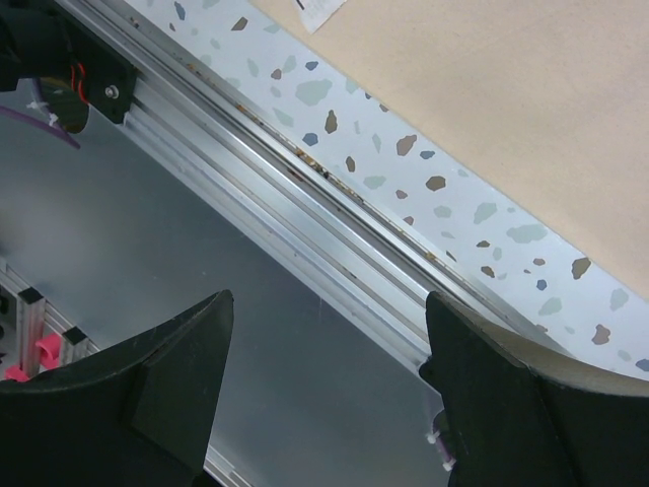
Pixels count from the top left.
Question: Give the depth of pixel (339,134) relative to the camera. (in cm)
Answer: 34.1 cm.

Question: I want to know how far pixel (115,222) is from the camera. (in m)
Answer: 0.521 m.

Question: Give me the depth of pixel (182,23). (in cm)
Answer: 36.0 cm.

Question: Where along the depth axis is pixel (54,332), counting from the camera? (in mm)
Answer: 751 mm.

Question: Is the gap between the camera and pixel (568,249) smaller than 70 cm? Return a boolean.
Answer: True

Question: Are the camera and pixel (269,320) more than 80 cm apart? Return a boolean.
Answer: False

